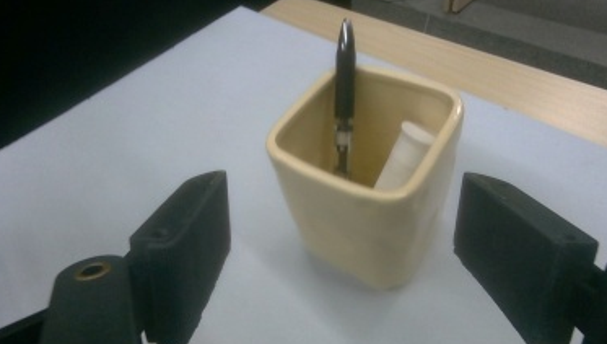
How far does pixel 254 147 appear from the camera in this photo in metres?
0.338

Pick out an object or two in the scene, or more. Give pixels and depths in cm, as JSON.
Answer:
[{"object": "black pen", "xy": [344, 80], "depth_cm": 19.9}, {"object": "white stick", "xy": [404, 157], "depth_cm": 20.1}, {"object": "cup", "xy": [368, 189], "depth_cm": 15.3}]

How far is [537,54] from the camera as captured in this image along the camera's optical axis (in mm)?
1371

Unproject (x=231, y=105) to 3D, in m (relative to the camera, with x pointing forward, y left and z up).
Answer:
(0.384, 0.077, 0.072)

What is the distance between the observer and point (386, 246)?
18.9cm

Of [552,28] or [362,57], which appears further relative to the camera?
[552,28]

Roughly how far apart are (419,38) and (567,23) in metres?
1.482

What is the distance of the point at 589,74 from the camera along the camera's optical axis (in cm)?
126.5

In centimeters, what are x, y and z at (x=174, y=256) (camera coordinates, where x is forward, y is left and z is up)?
(6.5, 2.3, -1.5)

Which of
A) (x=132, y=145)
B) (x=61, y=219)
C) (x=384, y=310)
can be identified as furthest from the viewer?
(x=132, y=145)

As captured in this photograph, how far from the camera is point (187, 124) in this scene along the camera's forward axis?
0.376 m

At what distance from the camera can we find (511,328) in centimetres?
20.9

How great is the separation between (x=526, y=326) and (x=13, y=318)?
336 mm

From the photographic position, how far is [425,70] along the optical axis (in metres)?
0.394

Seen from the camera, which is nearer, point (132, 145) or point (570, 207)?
point (570, 207)

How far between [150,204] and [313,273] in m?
0.161

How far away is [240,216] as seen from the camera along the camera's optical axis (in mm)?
292

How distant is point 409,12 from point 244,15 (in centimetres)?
142.9
